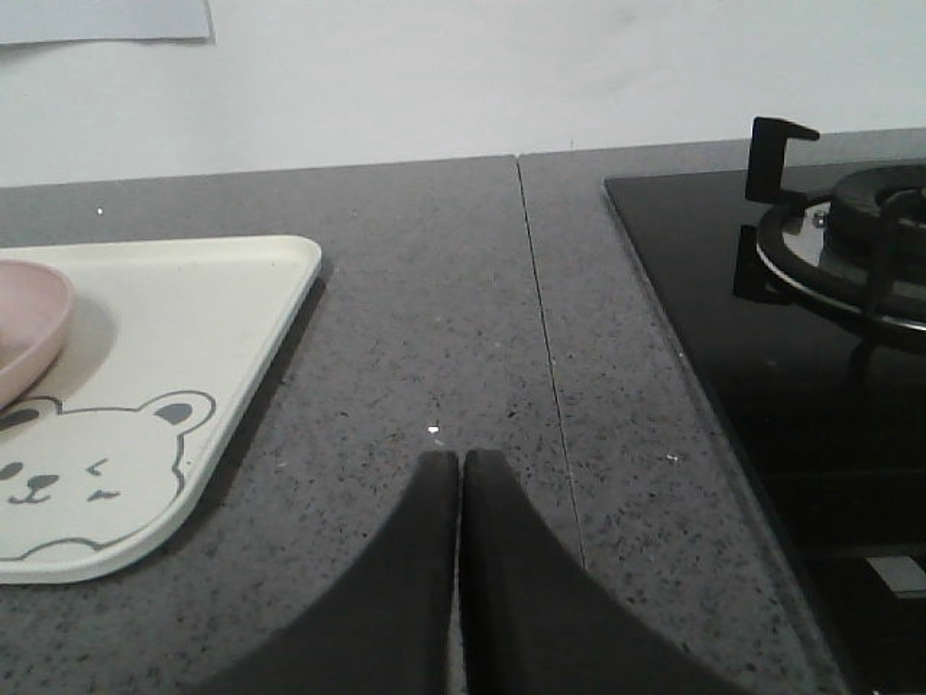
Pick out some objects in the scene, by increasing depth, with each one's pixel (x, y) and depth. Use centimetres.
- white bear tray: [168, 343]; 36.6 cm
- pink bowl: [36, 301]; 38.4 cm

